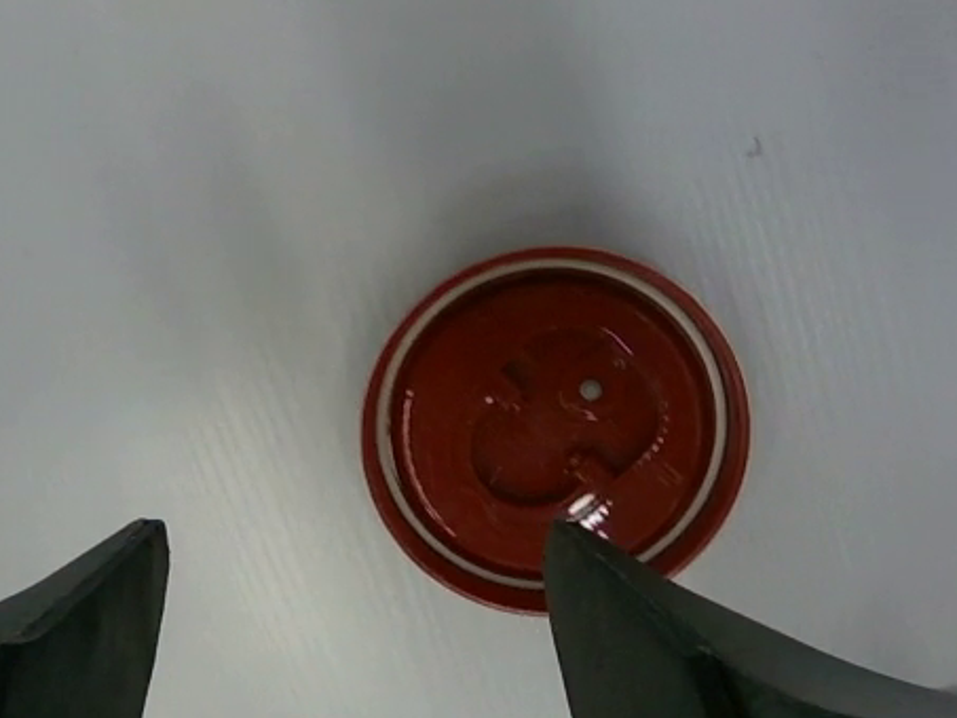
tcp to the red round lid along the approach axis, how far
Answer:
about 9.9 centimetres
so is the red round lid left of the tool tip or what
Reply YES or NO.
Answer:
NO
